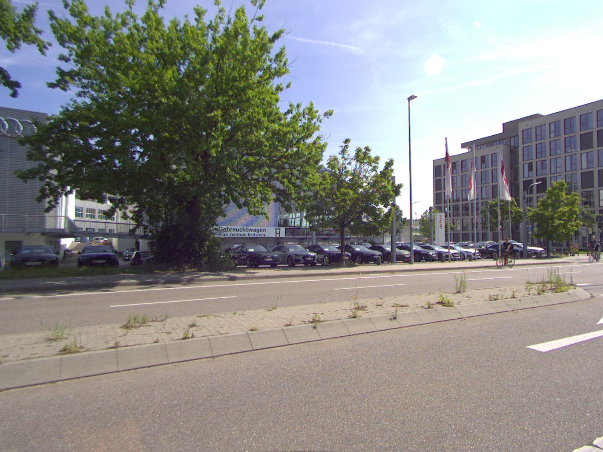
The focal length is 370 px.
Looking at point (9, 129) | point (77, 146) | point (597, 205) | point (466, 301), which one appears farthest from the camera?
point (597, 205)

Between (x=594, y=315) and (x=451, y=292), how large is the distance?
2431 mm

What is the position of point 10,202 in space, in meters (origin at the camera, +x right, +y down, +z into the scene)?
(-22.66, -1.75, 29.16)

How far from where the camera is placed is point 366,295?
8763 mm

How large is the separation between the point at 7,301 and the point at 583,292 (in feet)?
44.3

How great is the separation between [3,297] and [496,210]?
180 ft

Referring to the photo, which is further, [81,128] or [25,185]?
[25,185]

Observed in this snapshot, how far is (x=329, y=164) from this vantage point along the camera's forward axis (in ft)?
69.2

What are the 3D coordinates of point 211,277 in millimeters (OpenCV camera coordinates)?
(-3527, 1934, 14595)

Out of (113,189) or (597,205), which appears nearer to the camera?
(113,189)

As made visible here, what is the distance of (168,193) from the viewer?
61.3 feet

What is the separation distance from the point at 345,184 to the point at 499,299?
16.4 m

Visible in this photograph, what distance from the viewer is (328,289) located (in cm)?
983

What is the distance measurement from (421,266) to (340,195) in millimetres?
5943

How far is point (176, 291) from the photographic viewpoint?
986 centimetres

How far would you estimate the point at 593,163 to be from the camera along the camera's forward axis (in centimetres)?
6791

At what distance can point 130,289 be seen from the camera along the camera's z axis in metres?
10.7

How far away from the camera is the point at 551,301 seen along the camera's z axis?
791 centimetres

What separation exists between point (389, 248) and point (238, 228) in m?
16.6

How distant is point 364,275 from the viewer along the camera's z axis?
48.4 feet

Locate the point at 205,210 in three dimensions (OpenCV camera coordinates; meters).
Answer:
(-5.44, -0.85, 21.20)

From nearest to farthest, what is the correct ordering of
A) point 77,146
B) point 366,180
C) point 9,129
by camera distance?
point 77,146
point 366,180
point 9,129

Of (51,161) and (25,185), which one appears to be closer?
(51,161)
